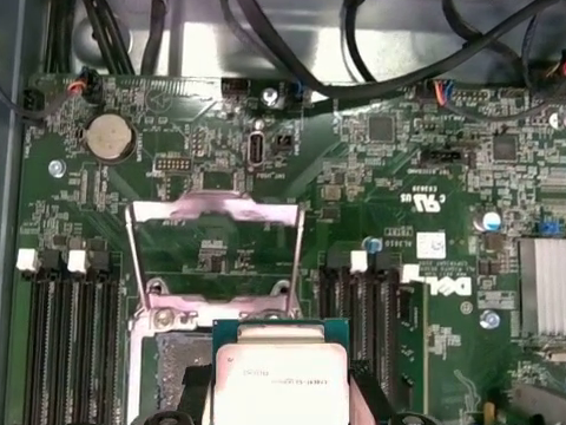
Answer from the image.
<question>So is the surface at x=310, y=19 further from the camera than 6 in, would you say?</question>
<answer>yes</answer>
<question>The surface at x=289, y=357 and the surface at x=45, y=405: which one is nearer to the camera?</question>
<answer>surface at x=289, y=357</answer>
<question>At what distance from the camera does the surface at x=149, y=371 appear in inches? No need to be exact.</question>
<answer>8</answer>
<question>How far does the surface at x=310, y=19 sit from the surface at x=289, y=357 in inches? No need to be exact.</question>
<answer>6</answer>
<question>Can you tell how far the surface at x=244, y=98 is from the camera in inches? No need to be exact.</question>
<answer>8</answer>
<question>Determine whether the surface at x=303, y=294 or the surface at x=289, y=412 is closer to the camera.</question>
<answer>surface at x=289, y=412</answer>
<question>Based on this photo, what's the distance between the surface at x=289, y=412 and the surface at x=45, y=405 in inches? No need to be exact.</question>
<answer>4</answer>
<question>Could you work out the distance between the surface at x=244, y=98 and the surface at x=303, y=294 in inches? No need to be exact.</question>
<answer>4</answer>
